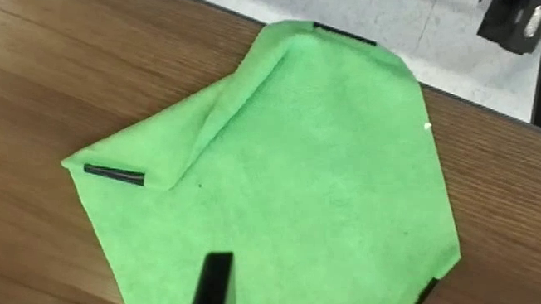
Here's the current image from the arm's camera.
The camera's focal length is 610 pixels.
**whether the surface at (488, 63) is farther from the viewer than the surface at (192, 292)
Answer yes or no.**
yes

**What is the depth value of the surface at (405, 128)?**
44.7 cm

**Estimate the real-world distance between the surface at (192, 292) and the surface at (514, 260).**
27.4 cm

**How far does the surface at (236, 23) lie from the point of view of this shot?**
46.0 cm

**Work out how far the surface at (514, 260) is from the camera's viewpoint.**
46.3 cm

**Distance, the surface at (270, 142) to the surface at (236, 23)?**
9.2 cm

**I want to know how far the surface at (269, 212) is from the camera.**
49.8 cm

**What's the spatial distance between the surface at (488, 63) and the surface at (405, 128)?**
69.7 cm

